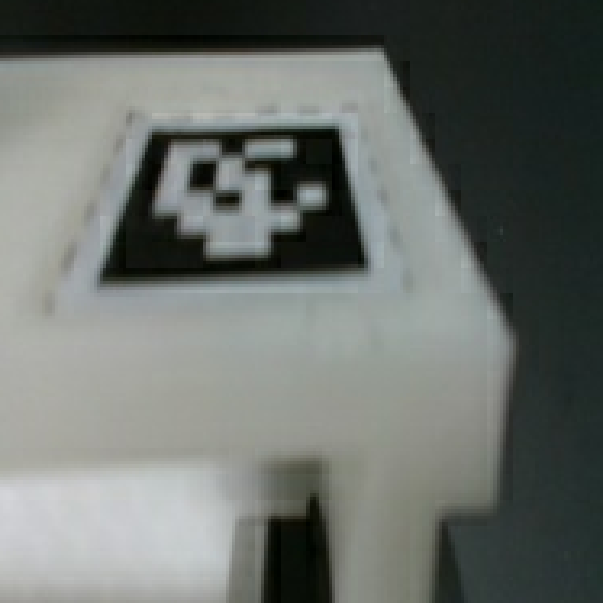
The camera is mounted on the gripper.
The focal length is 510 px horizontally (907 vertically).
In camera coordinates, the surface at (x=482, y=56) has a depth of 14.1 centimeters.
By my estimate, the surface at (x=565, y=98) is 14.6 centimeters from the camera.
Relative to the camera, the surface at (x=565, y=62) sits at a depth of 14.4 centimeters.
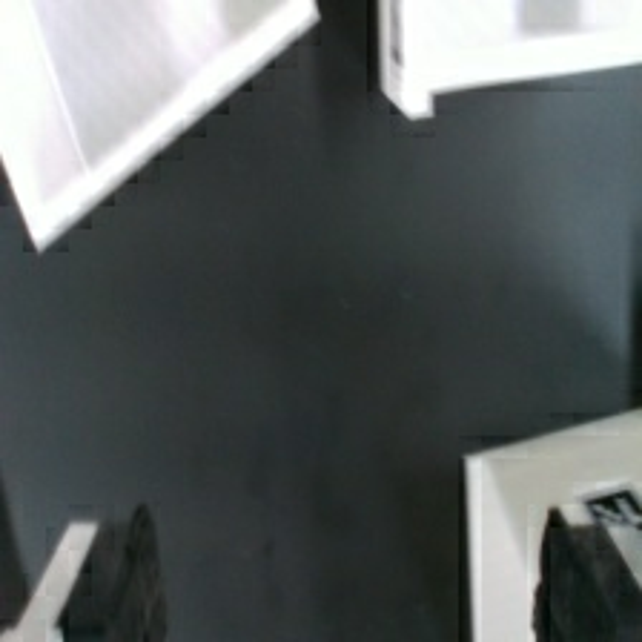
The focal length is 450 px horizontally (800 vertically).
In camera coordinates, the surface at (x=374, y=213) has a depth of 20.0 centimeters.
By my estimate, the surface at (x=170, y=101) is 18.4 centimeters from the camera.
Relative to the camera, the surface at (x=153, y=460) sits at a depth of 21.7 centimeters.
